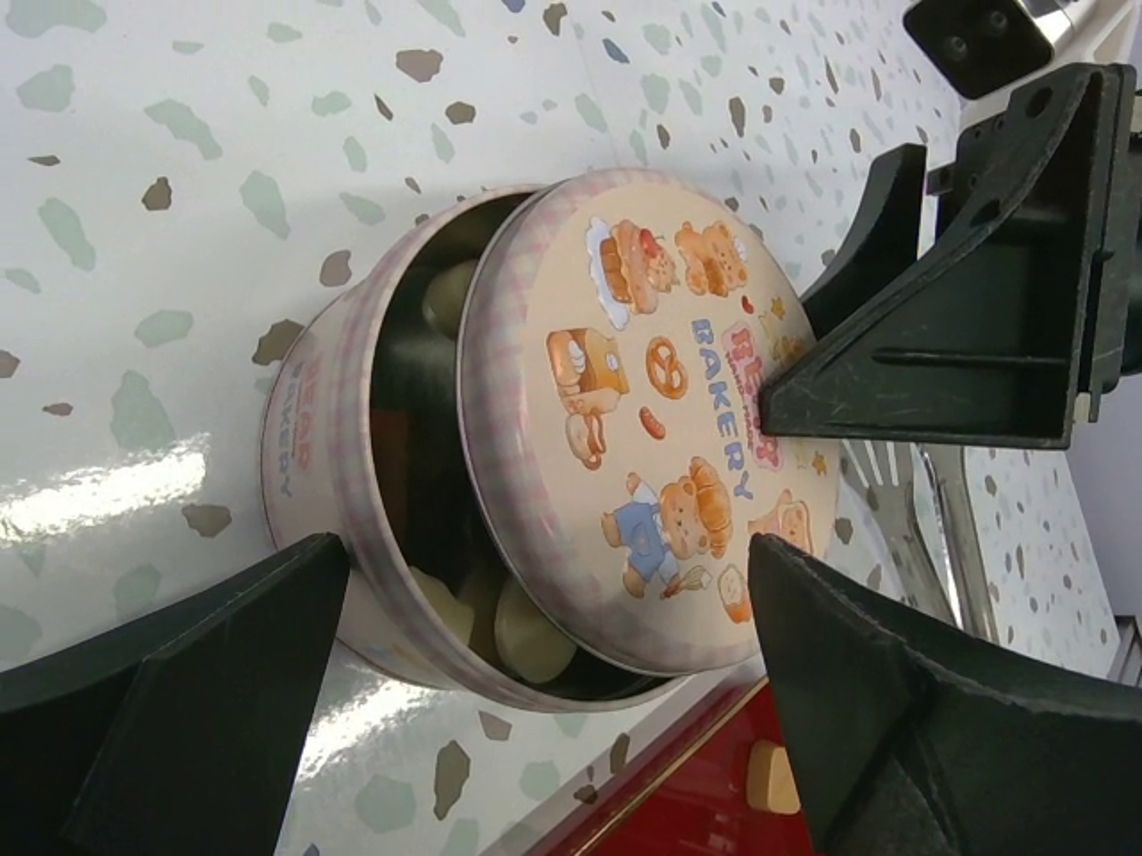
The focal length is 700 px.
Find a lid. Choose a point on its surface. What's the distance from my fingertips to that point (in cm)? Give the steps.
Where the fingertips would meet: at (543, 548), depth: about 14.8 cm
Lid: at (632, 312), depth: about 16.7 cm
Ahead = object depth - fingertip depth = 16.7 - 14.8 = 1.9 cm
Right of the fingertips: about 2.0 cm
Down from the fingertips: about -5.3 cm
Distance = sqrt(ahead^2 + right^2 + down^2) = sqrt(1.9^2 + 2.0^2 + (-5.3)^2) = 6.0 cm
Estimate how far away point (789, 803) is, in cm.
28.1
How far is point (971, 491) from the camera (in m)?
0.493
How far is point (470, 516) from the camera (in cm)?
15.5
